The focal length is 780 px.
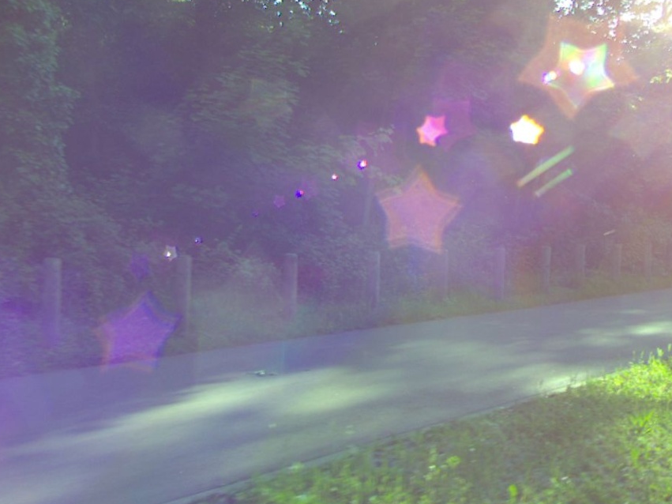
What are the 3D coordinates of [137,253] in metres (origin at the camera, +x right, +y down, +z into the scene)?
(-2.46, 0.01, 9.43)

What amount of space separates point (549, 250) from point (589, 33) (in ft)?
14.3

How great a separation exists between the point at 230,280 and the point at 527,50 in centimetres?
835

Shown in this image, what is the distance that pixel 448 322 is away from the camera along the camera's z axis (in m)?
10.6

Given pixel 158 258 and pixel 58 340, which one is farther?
pixel 158 258

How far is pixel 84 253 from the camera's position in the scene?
8.54 meters

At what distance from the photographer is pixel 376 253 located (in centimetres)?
1311

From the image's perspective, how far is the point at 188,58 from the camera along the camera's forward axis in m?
19.4

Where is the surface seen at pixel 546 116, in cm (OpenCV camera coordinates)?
(401, -255, 1586)

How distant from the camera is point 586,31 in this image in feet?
57.9

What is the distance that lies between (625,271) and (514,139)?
3.55 metres

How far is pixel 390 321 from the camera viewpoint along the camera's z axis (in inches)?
406

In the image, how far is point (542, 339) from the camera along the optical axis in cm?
961

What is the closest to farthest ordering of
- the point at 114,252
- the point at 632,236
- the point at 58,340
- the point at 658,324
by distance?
the point at 58,340, the point at 114,252, the point at 658,324, the point at 632,236

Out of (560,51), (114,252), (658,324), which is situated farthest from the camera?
(560,51)

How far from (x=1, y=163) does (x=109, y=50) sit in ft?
40.8

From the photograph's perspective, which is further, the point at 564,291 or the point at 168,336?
the point at 564,291

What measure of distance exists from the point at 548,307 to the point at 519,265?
3.02 meters

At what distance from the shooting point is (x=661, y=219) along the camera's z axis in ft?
73.1

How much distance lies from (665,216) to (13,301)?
19440mm

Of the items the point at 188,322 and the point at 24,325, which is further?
the point at 188,322

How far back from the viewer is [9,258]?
26.8 feet

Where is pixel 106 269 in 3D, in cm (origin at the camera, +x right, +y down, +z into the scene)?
(-276, 21, 916)
